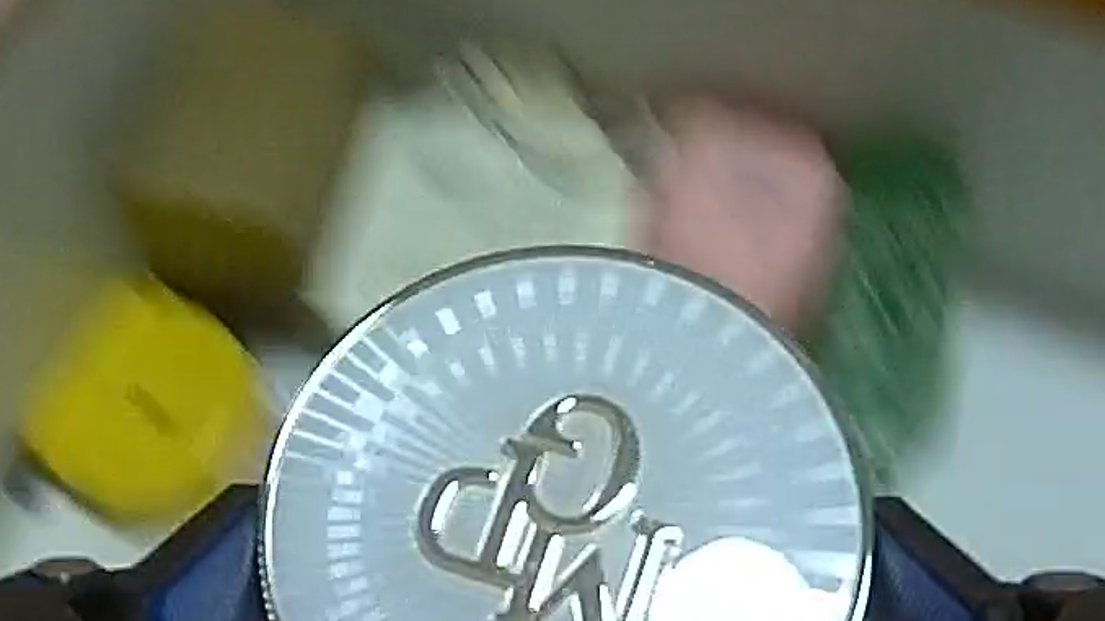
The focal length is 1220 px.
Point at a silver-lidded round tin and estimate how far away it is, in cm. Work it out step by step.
Pixel: (566, 507)
Edges: (263, 533), (871, 533)
Size in the image = 871 - 263 = 608 px
True size ≈ 6.1 cm
Depth = focal length * true size / size in the image = 1220 * 6.1 / 608 = 12.2 cm
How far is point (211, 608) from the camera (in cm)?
11.0
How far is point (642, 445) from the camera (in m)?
0.121
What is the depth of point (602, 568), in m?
0.116
